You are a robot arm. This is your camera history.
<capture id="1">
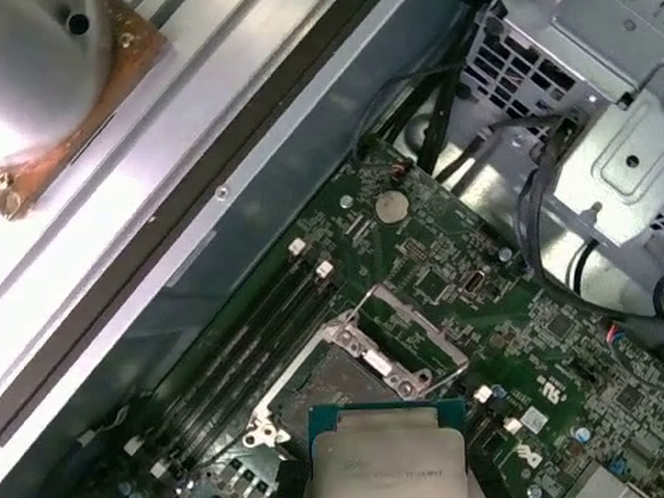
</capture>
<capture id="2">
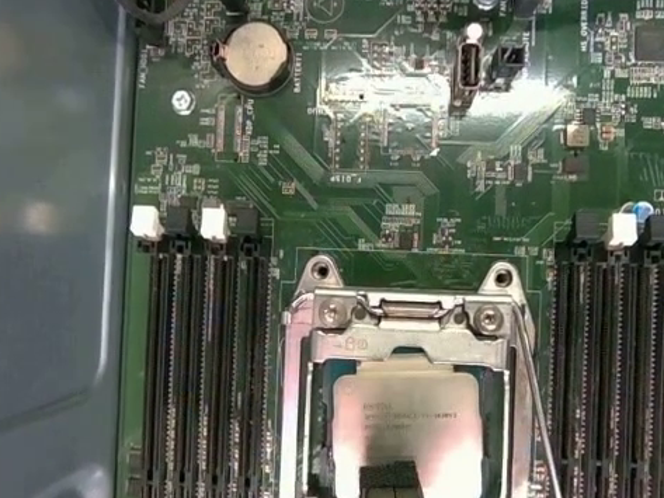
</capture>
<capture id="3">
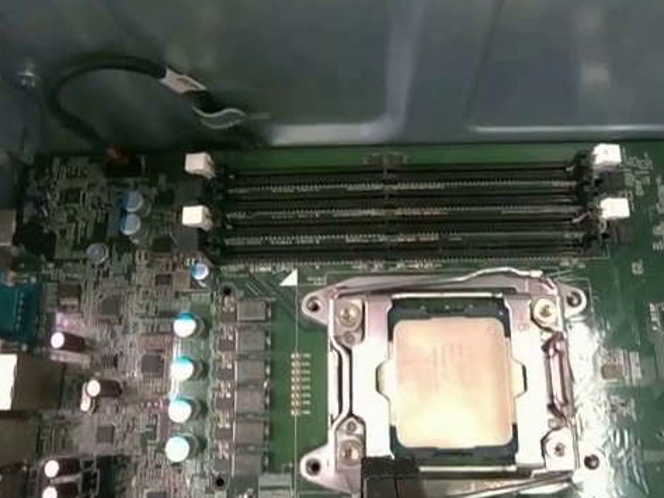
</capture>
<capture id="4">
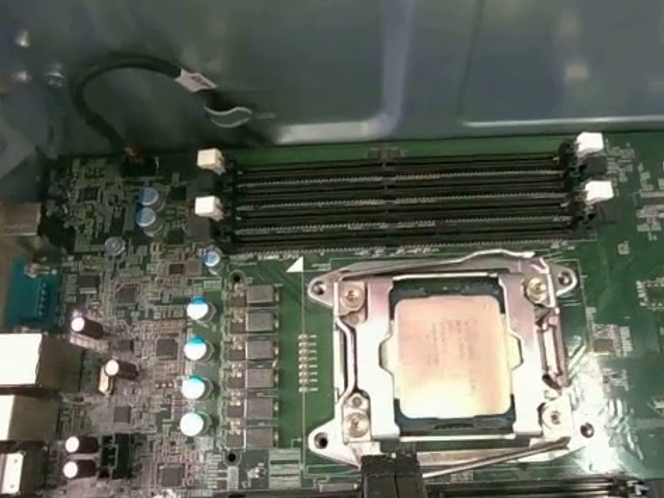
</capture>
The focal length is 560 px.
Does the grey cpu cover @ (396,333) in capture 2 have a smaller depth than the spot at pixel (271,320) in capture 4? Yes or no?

yes

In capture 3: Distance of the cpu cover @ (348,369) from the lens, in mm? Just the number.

190

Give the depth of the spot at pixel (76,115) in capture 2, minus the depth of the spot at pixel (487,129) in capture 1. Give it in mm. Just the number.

-195

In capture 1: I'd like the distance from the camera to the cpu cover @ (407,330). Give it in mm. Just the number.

330

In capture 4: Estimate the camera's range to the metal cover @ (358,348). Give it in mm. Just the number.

201

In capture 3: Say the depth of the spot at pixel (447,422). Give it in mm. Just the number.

181

